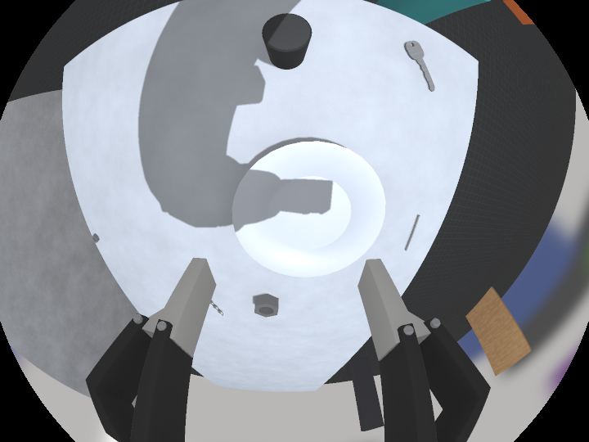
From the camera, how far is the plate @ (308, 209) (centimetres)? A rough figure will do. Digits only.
18
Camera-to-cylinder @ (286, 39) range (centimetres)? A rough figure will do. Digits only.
7
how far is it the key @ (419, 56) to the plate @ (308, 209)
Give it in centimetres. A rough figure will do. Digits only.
19
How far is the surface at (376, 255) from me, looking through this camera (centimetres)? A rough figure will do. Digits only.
22
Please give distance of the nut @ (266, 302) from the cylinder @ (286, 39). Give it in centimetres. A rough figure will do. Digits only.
26
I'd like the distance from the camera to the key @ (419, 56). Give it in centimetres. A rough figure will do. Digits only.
10
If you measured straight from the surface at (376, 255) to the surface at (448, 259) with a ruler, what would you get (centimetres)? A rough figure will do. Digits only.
152
